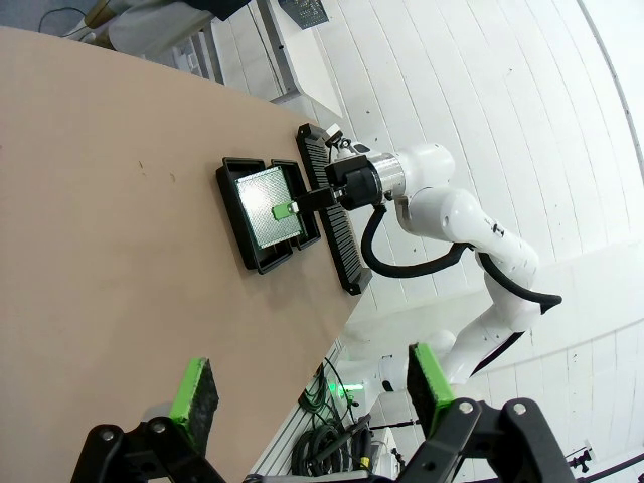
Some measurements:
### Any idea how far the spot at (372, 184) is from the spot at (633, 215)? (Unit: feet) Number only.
6.9

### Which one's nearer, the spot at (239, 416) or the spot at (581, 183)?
spot at (239, 416)

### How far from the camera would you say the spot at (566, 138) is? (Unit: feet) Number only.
5.6

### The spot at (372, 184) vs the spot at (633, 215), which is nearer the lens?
spot at (372, 184)

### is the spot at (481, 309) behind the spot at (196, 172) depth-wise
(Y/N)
Y

